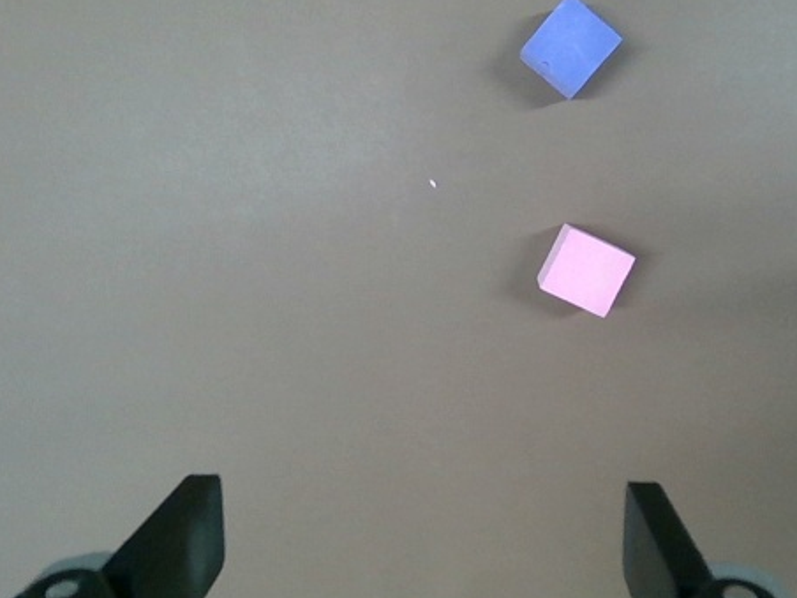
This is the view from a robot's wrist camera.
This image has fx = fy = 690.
the pink block at 586,269 forward offset from the fingertips along the gripper's pointing direction: 43.2 cm
the pink block at 586,269 left-right relation to gripper: right
wrist frame vert delta from the tool axis to the pink block at 586,269: up: 1.5 cm
